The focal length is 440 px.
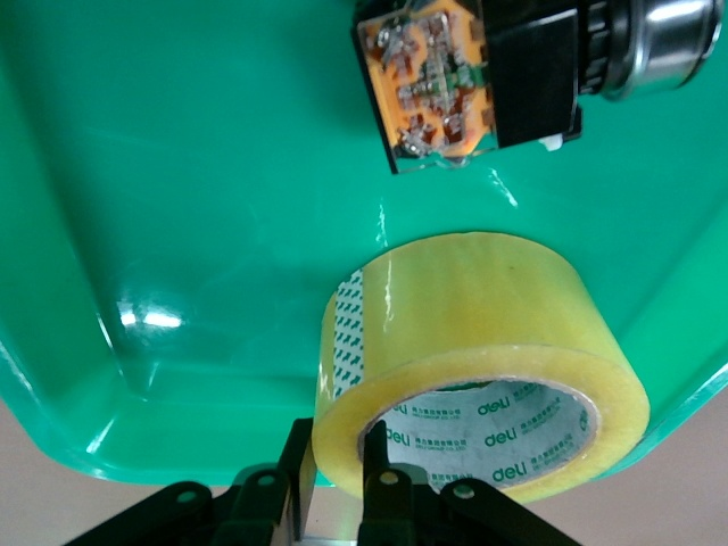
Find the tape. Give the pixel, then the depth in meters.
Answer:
(478, 353), 0.112 meters

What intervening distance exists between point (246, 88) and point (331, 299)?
0.256 feet

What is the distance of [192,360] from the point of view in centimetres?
18.7

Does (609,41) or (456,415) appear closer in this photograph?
(609,41)

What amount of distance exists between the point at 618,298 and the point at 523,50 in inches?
4.83

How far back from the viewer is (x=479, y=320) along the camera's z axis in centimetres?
11.7

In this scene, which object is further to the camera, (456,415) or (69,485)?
(69,485)

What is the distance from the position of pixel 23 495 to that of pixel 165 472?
0.501 ft

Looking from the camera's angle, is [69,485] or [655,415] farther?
[69,485]

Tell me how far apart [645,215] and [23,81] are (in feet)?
0.601

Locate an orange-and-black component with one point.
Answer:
(438, 85)

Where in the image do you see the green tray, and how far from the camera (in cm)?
(171,228), 14.0 cm

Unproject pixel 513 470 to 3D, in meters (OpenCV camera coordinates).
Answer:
(0.056, 0.073, 0.167)

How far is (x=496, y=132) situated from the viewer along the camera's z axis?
3.76 inches

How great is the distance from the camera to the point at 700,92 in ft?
0.386

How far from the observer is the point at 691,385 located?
174mm

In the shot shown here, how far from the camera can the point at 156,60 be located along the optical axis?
10.7 cm

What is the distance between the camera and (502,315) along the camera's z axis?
118 mm

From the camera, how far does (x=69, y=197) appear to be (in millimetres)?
131

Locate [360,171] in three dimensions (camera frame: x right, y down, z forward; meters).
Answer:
(-0.002, -0.031, 0.130)
